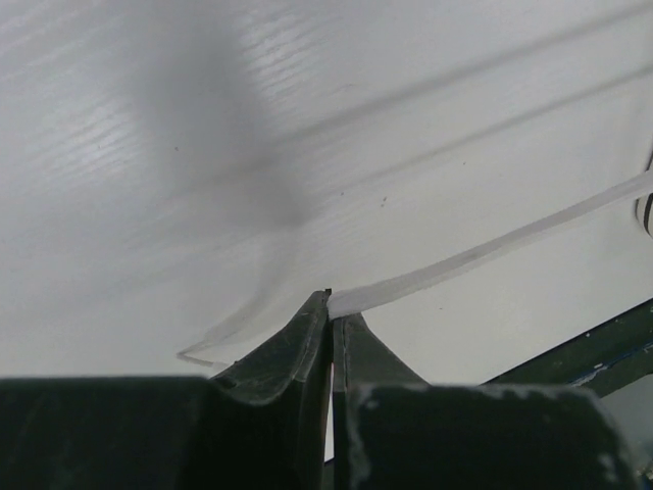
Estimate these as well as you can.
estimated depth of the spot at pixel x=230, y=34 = 125 millimetres
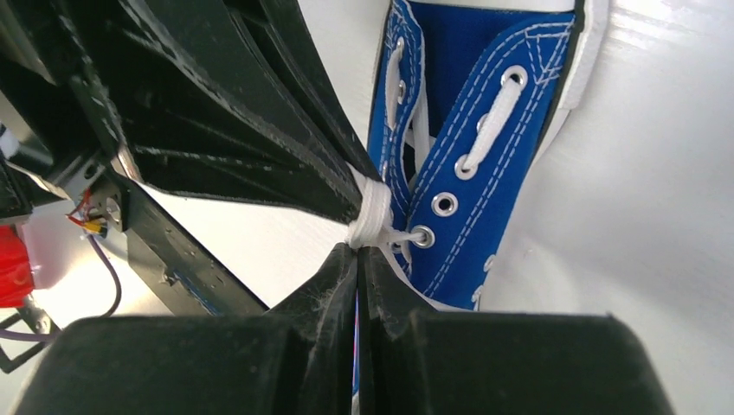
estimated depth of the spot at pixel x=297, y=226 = 281 millimetres
